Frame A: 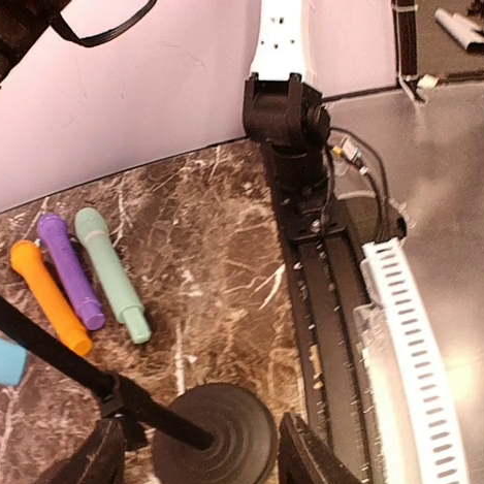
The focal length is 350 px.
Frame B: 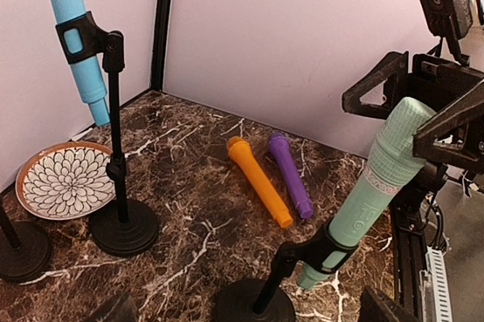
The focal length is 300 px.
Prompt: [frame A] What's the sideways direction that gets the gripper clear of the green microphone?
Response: right

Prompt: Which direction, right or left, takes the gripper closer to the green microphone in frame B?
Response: right

